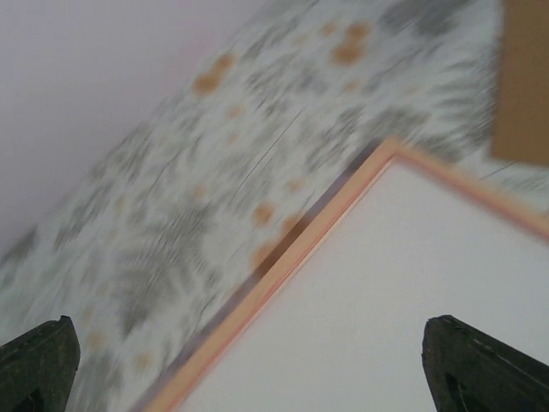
- How deep is the board near (435, 249) relative to the fingertips, in the gripper's pointing direction (cm)? Answer in a sentence.
- That'd be 21.3 cm.
- Could you work out how far sideways the hand needs to shift to line up with the board near (435, 249) (cm)? Tell me briefly.
- Approximately 16.9 cm to the right.
